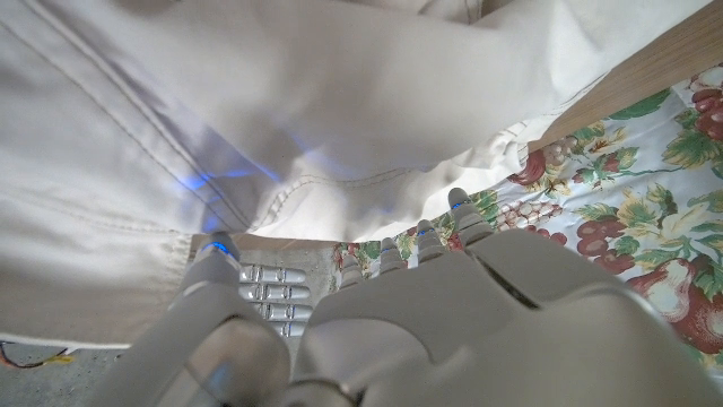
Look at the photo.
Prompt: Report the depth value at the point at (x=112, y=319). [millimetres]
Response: 136 mm.

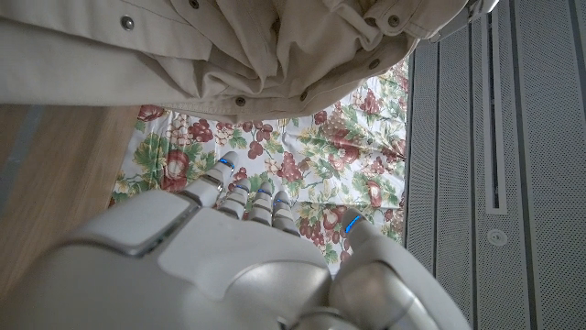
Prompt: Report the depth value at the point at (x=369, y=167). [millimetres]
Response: 742 mm.

